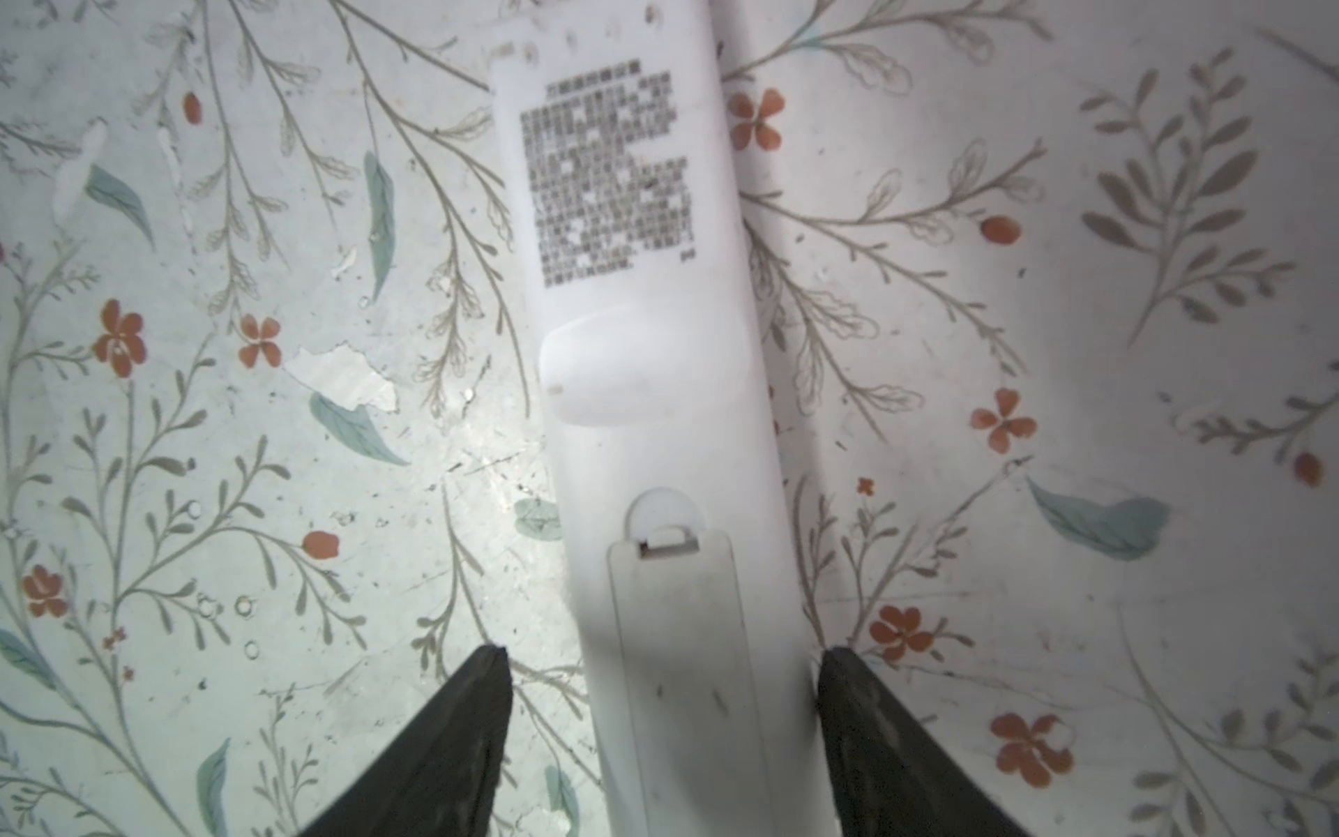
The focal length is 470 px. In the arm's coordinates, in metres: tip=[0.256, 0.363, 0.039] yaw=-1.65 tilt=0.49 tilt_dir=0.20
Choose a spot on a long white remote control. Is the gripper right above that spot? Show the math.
Long white remote control: pixel (607, 88)
Spot straight below the gripper: (659, 674)
Offset right in the image ≈ -0.011 m
Offset up in the image ≈ 0.109 m
Image right, in the arm's axes = (cos(yaw), sin(yaw)) = (cos(-1.65), sin(-1.65)) = (-0.079, -0.997)
Image up, in the arm's axes = (-sin(yaw), cos(yaw)) = (0.997, -0.079)
Move = offset right × image right + offset up × image up = -0.011 × (-0.079, -0.997) + 0.109 × (0.997, -0.079) = (0.110, 0.002) m
New position = tip + move = (0.256, 0.363) + (0.110, 0.002) = (0.366, 0.365) m
Distance to move = √(0.110² + 0.002²) = 0.110 m
Lined up (within 0.02 m)? 0.110 ≥ 0.02, so no
